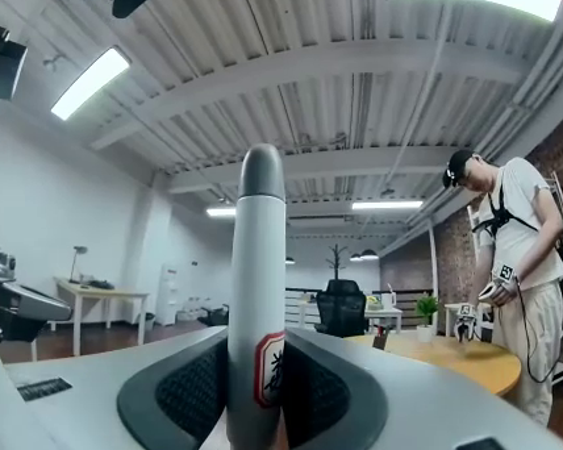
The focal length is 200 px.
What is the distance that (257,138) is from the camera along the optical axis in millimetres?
2994

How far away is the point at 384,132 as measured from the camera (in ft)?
8.853

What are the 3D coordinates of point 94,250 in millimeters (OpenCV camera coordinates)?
(-3187, 472, 2520)

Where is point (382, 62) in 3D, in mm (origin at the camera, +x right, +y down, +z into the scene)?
(936, -1423, 1383)

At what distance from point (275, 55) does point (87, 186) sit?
11.298 ft

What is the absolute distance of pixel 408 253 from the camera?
5.676m

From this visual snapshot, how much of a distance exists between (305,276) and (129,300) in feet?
16.509

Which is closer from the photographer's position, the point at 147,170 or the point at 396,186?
the point at 147,170

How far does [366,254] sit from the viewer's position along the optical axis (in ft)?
19.816

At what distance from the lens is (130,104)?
2.052 metres

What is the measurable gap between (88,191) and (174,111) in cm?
217.3

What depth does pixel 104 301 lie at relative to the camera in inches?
105.21

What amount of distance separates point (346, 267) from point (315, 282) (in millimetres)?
1117

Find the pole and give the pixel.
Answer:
(262, 257)

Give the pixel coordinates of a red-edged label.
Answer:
[270,370]

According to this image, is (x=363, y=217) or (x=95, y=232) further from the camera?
(x=363, y=217)

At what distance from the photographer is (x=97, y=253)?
2.597 meters

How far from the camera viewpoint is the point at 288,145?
3.140 meters

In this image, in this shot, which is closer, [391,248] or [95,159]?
[95,159]
